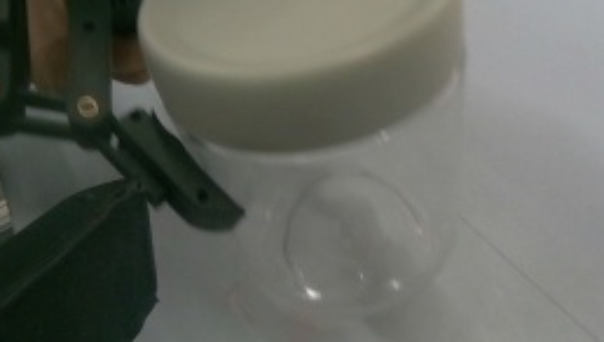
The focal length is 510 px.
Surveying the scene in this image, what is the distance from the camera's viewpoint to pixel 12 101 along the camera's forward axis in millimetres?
133

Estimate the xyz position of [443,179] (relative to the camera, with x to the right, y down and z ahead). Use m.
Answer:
(0.078, 0.005, 0.273)

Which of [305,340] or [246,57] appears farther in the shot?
[305,340]

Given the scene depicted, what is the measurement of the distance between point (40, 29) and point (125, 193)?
0.111 meters

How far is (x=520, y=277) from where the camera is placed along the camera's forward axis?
0.226 metres

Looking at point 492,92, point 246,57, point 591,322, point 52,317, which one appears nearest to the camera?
point 52,317

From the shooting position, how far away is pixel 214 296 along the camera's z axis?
25.5cm

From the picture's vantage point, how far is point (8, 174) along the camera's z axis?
0.346 metres

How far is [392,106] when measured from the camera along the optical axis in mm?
117

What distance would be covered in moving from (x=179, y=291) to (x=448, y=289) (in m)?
0.131

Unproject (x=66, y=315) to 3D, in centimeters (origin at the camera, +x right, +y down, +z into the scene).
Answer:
(-2.9, 1.8, 6.7)

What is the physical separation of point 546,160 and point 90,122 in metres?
0.229

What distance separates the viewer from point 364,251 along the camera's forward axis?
25.3cm

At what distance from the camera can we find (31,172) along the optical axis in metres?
0.344

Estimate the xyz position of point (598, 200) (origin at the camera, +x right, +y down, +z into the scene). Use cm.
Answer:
(15.0, 1.5, 24.3)

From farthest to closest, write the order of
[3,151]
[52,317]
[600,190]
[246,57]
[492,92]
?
[3,151]
[492,92]
[600,190]
[246,57]
[52,317]

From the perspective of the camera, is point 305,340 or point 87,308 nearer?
point 87,308

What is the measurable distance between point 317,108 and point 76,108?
0.207 feet

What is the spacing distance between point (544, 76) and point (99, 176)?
287 millimetres

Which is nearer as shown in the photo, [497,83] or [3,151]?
[497,83]

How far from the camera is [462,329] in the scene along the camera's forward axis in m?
0.217

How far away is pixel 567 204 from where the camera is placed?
0.245m

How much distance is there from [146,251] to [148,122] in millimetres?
58
